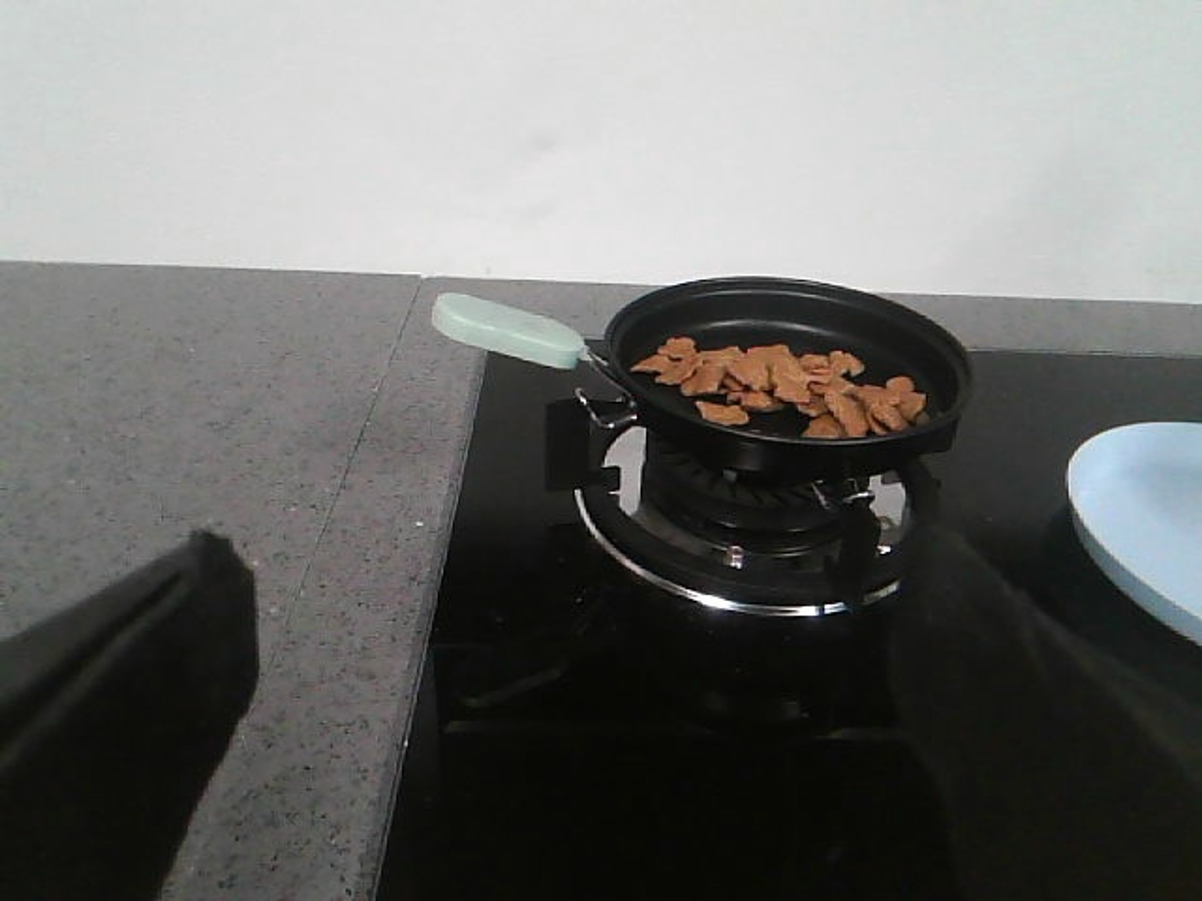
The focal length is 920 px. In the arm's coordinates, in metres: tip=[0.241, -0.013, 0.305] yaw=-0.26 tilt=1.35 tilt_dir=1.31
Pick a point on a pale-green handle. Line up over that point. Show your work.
Pale-green handle: pixel (474, 320)
Spot straight below the gripper: below the image
Error right in the image ~ -0.044 m
Error up in the image ~ 0.249 m
Image right, in the arm's axes = (cos(yaw), sin(yaw)) = (cos(-0.26), sin(-0.26)) = (0.966, -0.257)
Image up, in the arm's axes = (-sin(yaw), cos(yaw)) = (0.257, 0.966)
Move = error right * image right + error up * image up = -0.044 * (0.966, -0.257) + 0.249 * (0.257, 0.966) = (0.021, 0.252) m
New position = tip + move = (0.241, -0.013) + (0.021, 0.252) = (0.262, 0.239) m
Length of the move = sqrt(0.021**2 + 0.252**2) = 0.253 m
Lined up before the move (within 0.02 m)? 0.253 >= 0.02, so no
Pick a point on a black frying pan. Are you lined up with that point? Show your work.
Black frying pan: pixel (816, 318)
Spot straight below the gripper: below the image
Error right in the image ~ 0.122 m
Error up in the image ~ 0.354 m
Image right, in the arm's axes = (cos(yaw), sin(yaw)) = (cos(-0.26), sin(-0.26)) = (0.966, -0.257)
Image up, in the arm's axes = (-sin(yaw), cos(yaw)) = (0.257, 0.966)
Move = error right * image right + error up * image up = 0.122 * (0.966, -0.257) + 0.354 * (0.257, 0.966) = (0.209, 0.311) m
New position = tip + move = (0.241, -0.013) + (0.209, 0.311) = (0.450, 0.298) m
Length of the move = sqrt(0.209**2 + 0.311**2) = 0.375 m
Lined up (within 0.02 m)? 0.375 >= 0.02, so no
